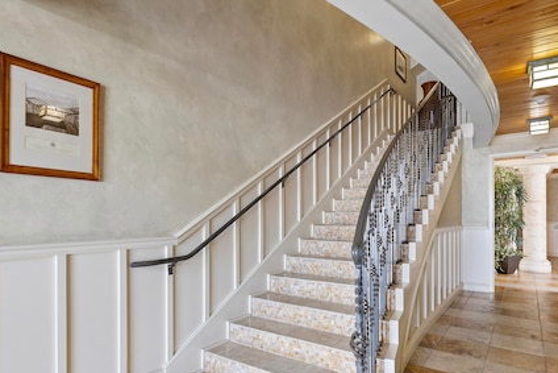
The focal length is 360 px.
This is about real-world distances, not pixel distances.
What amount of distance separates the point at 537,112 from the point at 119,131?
15.2 feet

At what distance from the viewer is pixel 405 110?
6.74 metres

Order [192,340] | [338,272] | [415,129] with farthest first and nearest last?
[415,129]
[338,272]
[192,340]

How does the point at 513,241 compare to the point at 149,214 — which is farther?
the point at 513,241

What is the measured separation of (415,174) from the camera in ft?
11.4

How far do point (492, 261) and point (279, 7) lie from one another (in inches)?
172

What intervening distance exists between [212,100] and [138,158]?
805mm

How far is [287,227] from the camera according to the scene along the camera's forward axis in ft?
11.4

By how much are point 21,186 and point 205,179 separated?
46.1 inches

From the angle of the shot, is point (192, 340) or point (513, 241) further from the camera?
point (513, 241)

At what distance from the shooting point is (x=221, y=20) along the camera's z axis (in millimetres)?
2984

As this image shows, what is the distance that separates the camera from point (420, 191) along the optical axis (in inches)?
144

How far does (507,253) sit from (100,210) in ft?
23.4

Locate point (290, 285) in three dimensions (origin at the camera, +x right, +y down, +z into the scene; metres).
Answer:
(0.10, 0.86, 3.01)

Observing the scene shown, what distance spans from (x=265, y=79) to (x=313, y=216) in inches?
57.6

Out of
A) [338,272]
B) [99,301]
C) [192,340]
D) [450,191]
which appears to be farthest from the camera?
[450,191]

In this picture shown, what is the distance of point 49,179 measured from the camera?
1874mm

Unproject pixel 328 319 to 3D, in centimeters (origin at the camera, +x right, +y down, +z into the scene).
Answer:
(35, 96, 248)

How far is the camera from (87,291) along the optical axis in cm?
196

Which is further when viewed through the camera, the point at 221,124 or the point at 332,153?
the point at 332,153

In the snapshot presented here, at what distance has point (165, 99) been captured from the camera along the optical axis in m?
2.49

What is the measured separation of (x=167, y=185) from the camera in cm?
244

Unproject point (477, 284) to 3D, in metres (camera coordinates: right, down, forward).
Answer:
(2.91, 1.45, 5.10)
